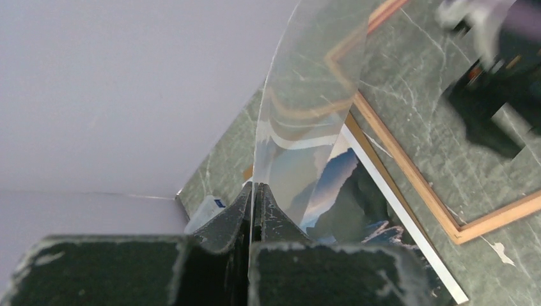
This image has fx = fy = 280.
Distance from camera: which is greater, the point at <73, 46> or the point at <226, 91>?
The point at <226, 91>.
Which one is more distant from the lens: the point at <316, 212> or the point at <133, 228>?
The point at <133, 228>.
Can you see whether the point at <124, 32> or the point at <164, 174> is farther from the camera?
The point at <164, 174>.
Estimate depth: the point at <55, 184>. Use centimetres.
60.9 cm.
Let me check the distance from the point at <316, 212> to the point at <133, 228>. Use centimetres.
45.3 cm.
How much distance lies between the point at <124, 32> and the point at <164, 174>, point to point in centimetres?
40.4 cm.
